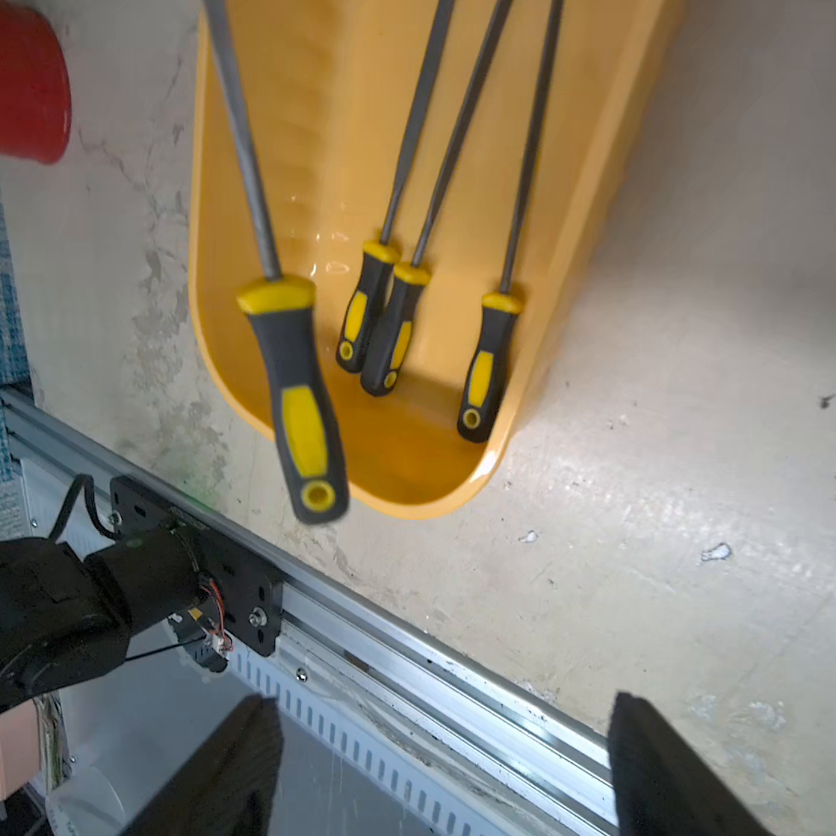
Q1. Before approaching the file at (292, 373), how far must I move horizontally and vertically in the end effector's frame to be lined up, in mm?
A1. 37 millimetres left / 48 millimetres up

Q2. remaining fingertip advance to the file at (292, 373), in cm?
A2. 5.2 centimetres

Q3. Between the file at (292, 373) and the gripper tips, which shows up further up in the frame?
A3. the file at (292, 373)

